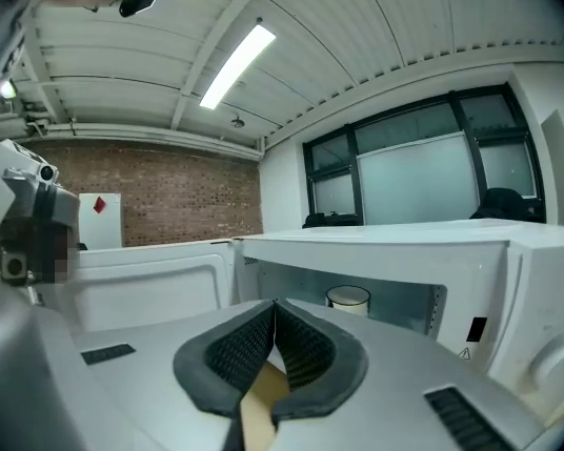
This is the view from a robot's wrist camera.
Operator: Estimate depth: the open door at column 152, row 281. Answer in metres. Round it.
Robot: About 0.20 metres
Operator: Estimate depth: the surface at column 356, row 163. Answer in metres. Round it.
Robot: About 2.35 metres
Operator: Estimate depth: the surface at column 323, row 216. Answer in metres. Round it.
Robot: About 2.46 metres
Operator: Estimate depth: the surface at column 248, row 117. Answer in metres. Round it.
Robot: About 2.44 metres
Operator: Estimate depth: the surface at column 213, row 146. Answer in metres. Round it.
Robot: About 2.60 metres
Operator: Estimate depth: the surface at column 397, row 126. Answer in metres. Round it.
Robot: About 1.91 metres
